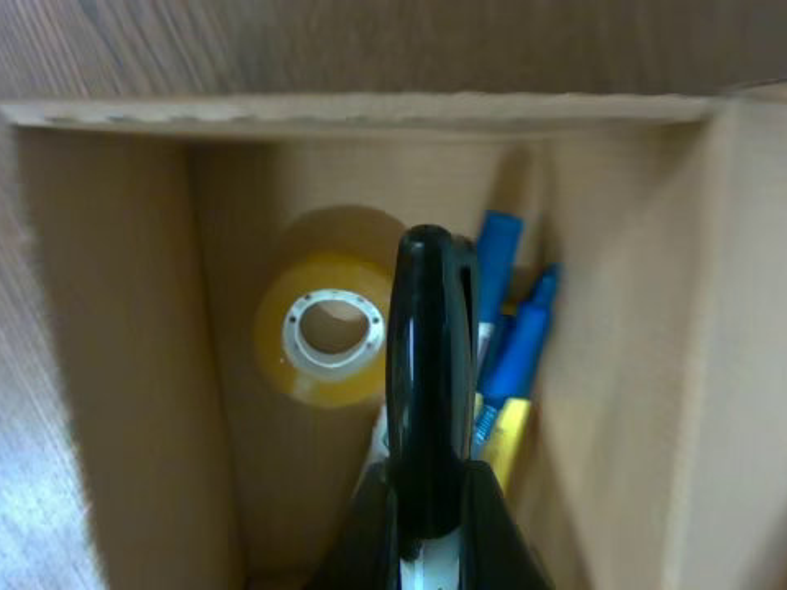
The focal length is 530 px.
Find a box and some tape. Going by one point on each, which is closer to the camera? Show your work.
Box: at (691, 197), depth ≈ 12.0 cm
Tape: at (333, 287), depth ≈ 19.4 cm
Compare the depths: 12.0 < 19.4
Closer to the camera: box
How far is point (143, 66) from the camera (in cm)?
18.0
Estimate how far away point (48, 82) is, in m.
0.177
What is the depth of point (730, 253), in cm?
12.4
